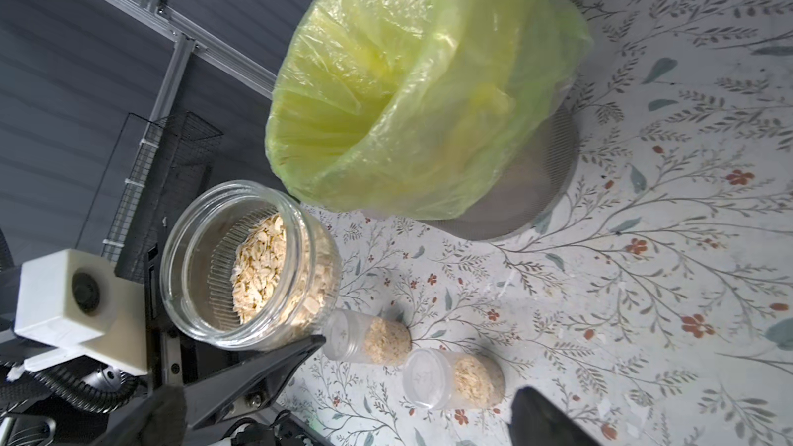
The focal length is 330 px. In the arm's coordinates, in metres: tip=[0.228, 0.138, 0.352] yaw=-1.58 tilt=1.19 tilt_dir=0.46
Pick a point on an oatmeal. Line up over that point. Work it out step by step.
Oatmeal: at (260, 273)
Going straight down, the gripper lands at: (645, 416)
Error right in the image ~ -0.089 m
Error up in the image ~ 0.064 m
Image right, in the arm's axes = (cos(yaw), sin(yaw)) = (cos(-1.58), sin(-1.58)) = (-0.009, -1.000)
Image up, in the arm's axes = (-sin(yaw), cos(yaw)) = (1.000, -0.009)
Move = error right * image right + error up * image up = -0.089 * (-0.009, -1.000) + 0.064 * (1.000, -0.009) = (0.065, 0.088) m
Target = tip + move = (0.228, 0.138) + (0.065, 0.088) = (0.293, 0.226) m
Distance to move = sqrt(0.065**2 + 0.088**2) = 0.109 m
Lined up to begin with (within 0.02 m)? 0.109 >= 0.02, so no
